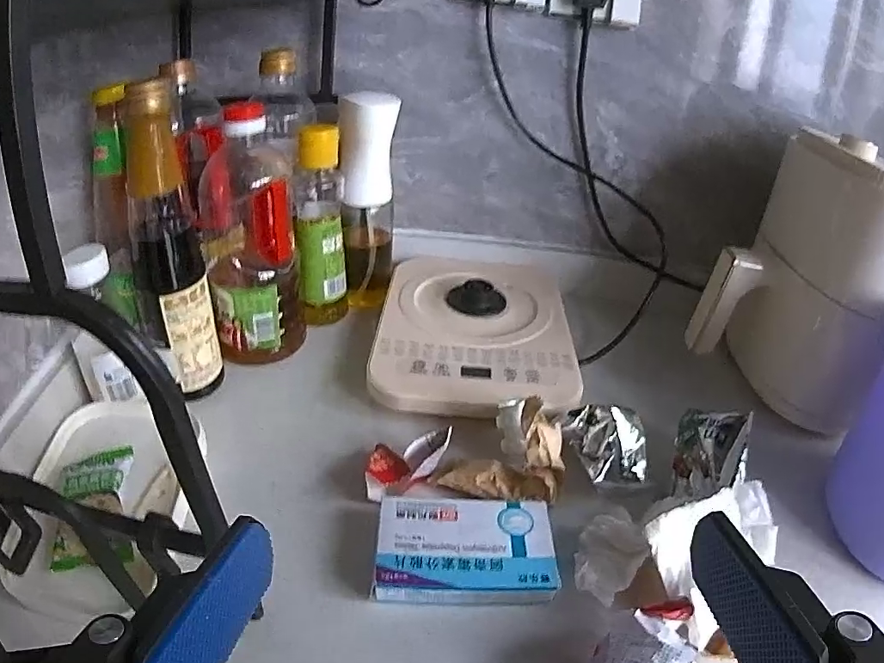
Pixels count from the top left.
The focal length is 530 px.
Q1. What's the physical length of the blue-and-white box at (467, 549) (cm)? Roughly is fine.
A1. Approx. 10 cm

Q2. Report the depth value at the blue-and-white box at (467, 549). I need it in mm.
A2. Approx. 290 mm

